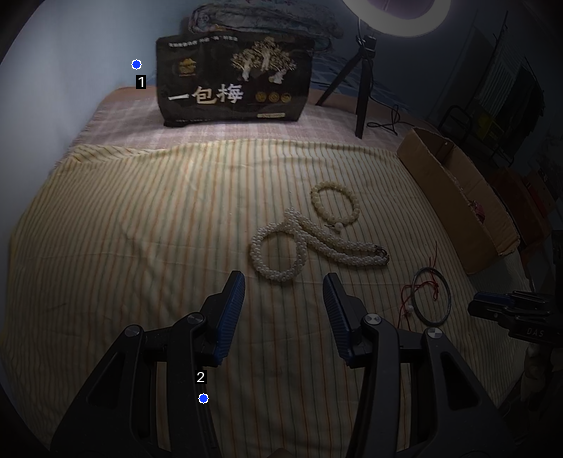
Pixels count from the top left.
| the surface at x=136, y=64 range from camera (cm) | 40 |
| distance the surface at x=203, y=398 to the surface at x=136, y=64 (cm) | 74 |
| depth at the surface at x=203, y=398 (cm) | 4 |
